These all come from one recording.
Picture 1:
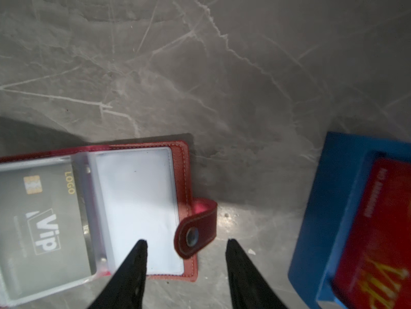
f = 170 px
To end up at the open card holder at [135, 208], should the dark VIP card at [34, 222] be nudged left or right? right
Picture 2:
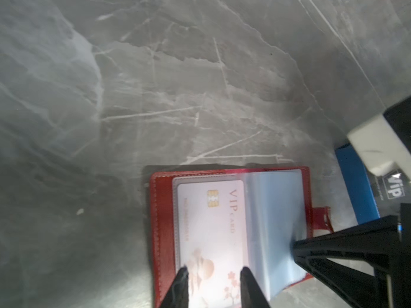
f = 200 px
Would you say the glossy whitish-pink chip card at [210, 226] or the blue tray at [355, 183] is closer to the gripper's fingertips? the glossy whitish-pink chip card
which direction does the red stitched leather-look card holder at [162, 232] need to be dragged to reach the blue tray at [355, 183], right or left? right
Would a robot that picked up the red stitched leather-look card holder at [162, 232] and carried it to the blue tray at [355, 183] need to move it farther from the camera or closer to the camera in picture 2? farther
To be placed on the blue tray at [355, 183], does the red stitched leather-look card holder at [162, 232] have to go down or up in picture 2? up
